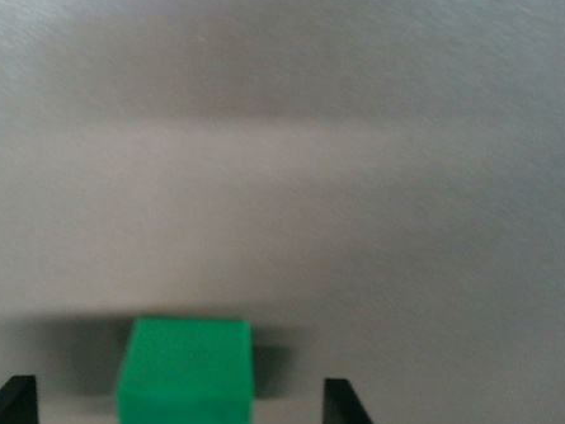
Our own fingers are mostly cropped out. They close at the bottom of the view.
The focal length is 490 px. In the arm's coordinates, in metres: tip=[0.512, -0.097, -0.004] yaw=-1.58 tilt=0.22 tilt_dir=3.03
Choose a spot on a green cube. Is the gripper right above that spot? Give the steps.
Green cube: at (184, 404)
Going straight down, the gripper lands at: (181, 409)
Gap right in the picture ≈ 0.005 m
Gap up in the picture ≈ 0.029 m
Picture right, in the arm's axes = (cos(yaw), sin(yaw)) = (cos(-1.58), sin(-1.58)) = (-0.009, -1.000)
Picture up, in the arm's axes = (-sin(yaw), cos(yaw)) = (1.000, -0.009)
Move = gap right × picture right + gap up × picture up = 0.005 × (-0.009, -1.000) + 0.029 × (1.000, -0.009) = (0.029, -0.005) m
Goal = tip + move = (0.512, -0.097) + (0.029, -0.005) = (0.541, -0.102) m
Length of the move = √(0.029² + (-0.005)²) = 0.029 m
Lined up (within 0.02 m)? 0.029 ≥ 0.02, so no
